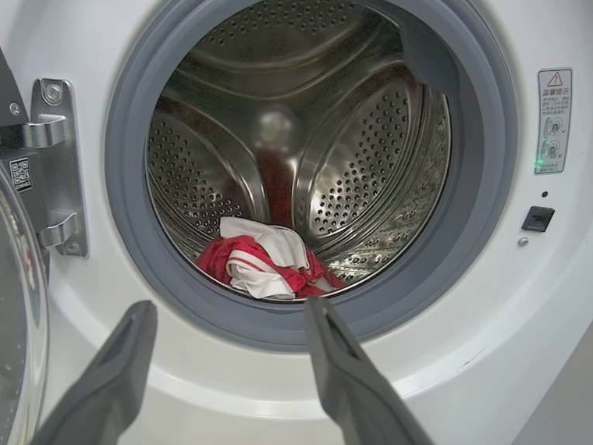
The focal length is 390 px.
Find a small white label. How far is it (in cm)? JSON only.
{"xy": [555, 78], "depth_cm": 25.7}
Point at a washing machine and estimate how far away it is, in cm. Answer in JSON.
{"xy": [170, 58], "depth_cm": 24.7}
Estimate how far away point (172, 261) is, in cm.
34.7
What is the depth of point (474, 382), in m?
0.36
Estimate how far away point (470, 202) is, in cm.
30.3
